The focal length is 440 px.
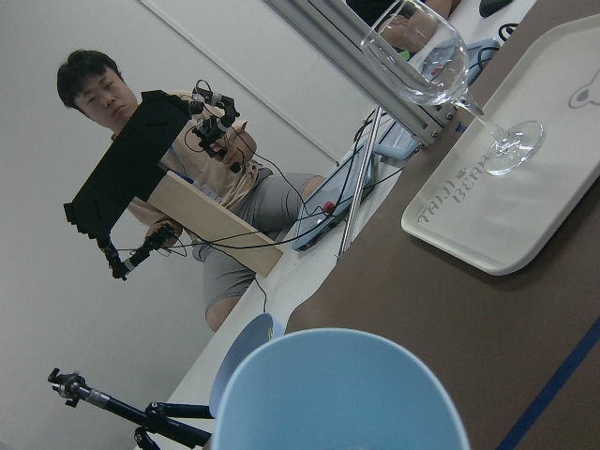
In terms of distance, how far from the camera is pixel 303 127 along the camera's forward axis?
2521mm

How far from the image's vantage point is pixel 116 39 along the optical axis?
222.7 cm

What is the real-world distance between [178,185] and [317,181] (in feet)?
1.43

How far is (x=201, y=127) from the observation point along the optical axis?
129.5cm

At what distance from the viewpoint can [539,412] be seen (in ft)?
0.91

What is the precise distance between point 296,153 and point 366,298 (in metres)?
2.08

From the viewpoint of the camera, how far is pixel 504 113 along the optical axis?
0.52 m

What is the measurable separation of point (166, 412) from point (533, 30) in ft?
2.68

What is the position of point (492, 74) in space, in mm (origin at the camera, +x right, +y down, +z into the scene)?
(268, -213, 607)

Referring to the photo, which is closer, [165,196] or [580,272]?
[580,272]

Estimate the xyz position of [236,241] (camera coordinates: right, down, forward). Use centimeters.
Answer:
(-17.8, 3.9, 122.1)

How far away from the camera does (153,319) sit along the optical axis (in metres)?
2.52

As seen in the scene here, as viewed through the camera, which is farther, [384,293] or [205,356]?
[205,356]

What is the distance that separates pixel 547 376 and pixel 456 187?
0.27 metres

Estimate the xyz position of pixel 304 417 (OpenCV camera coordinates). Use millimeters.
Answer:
(2, 86, 197)

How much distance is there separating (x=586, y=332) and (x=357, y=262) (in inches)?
13.36

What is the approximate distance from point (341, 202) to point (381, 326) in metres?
0.56

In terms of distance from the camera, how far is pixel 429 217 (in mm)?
516

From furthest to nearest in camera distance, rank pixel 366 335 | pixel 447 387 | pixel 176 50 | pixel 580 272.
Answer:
pixel 176 50
pixel 447 387
pixel 580 272
pixel 366 335

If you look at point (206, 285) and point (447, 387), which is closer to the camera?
point (447, 387)

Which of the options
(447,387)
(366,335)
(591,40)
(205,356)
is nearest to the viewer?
(366,335)

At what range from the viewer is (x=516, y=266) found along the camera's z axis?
13.77 inches

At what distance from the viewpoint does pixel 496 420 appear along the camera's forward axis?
30.0 centimetres
